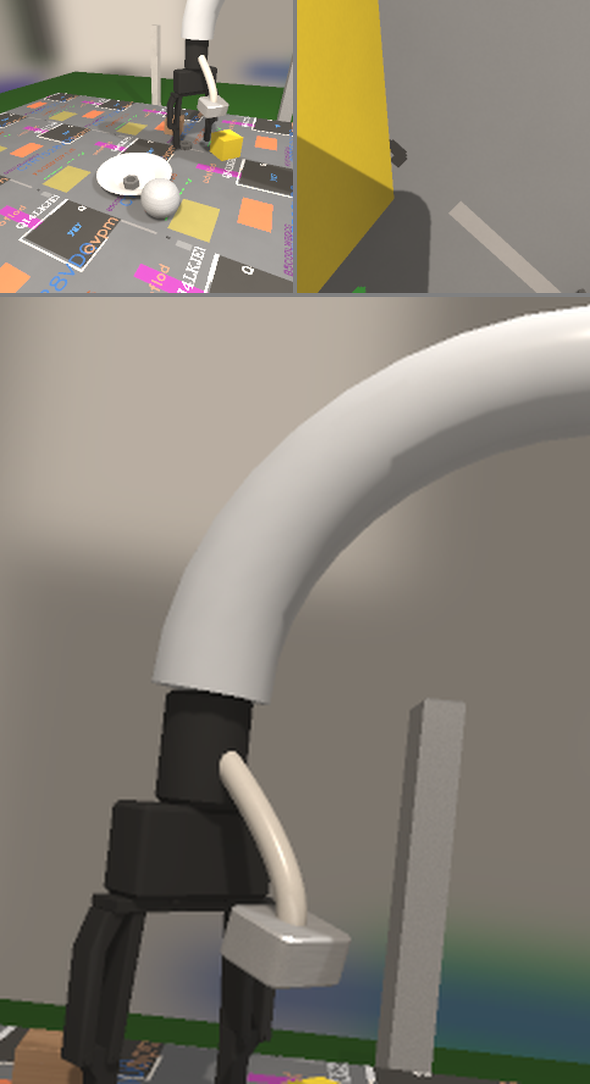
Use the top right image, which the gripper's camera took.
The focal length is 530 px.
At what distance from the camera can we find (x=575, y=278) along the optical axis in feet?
0.385

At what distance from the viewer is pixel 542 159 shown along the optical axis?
0.112m

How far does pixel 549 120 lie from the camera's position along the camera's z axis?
0.110 m

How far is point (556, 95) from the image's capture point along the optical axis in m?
0.108
